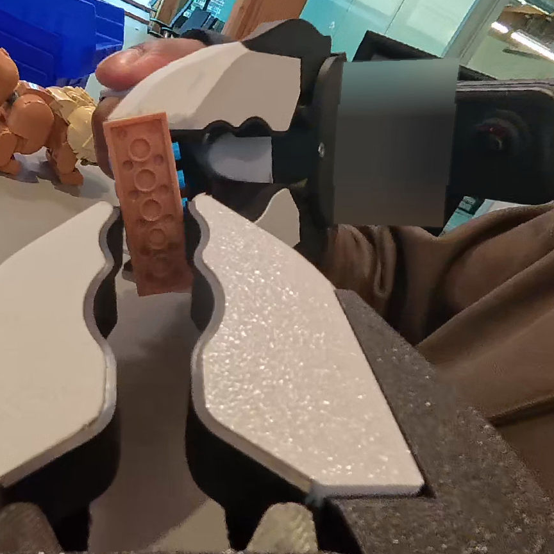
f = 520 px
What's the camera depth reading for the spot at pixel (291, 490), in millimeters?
The estimated depth of the spot at pixel (291, 490) from the camera is 68 mm.

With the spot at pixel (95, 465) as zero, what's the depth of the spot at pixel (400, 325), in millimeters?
The spot at pixel (400, 325) is farther from the camera than the spot at pixel (95, 465) by 408 mm.

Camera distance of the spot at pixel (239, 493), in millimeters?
The depth at the spot at pixel (239, 493) is 74 mm.

